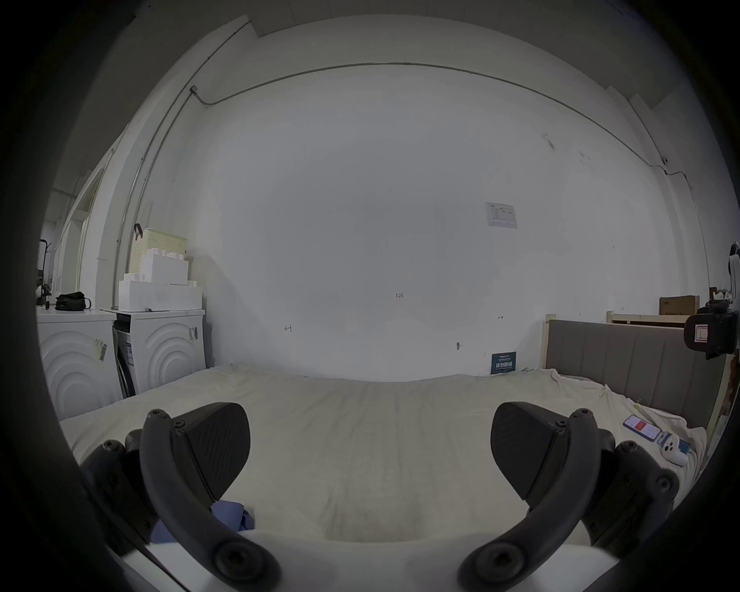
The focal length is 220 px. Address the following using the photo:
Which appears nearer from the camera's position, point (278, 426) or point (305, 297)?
point (278, 426)

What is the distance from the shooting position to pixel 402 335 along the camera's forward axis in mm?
1162

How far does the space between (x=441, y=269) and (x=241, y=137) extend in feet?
6.27

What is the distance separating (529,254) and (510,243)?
6.33 inches

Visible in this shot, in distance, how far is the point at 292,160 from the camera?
125.9cm

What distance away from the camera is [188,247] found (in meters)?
1.30

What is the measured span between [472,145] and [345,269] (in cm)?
123.6

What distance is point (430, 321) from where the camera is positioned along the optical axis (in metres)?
1.16

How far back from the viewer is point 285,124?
1.28m

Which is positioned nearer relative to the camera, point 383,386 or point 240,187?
point 383,386

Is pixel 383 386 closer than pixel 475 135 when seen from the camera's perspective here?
Yes

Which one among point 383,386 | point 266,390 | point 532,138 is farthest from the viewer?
point 532,138

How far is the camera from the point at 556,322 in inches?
36.90

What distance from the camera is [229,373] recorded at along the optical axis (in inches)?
38.32

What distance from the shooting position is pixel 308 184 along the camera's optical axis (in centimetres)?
124.1

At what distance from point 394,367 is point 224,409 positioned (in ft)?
3.81

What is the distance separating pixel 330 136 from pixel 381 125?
36.3 centimetres

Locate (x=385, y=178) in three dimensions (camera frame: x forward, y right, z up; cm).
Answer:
(120.6, 8.9, 72.1)

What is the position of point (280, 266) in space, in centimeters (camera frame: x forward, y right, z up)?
(123.2, -54.3, 18.1)

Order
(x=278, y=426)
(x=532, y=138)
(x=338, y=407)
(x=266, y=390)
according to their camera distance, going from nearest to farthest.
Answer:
(x=278, y=426)
(x=338, y=407)
(x=266, y=390)
(x=532, y=138)

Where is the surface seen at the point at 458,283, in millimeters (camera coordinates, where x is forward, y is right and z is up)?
(1154, 491, 73)

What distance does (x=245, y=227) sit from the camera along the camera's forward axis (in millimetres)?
1263

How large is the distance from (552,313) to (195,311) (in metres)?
2.25
